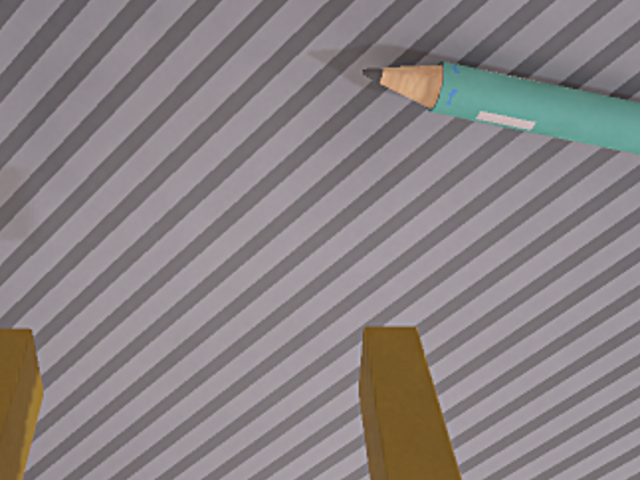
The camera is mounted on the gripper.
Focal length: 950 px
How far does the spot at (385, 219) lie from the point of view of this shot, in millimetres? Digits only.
205
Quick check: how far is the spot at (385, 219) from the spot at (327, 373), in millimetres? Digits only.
45
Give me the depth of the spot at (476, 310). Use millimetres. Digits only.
220
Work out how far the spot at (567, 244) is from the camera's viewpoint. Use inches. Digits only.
8.3
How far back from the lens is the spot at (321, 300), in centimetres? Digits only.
21.7
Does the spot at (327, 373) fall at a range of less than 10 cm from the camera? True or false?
False
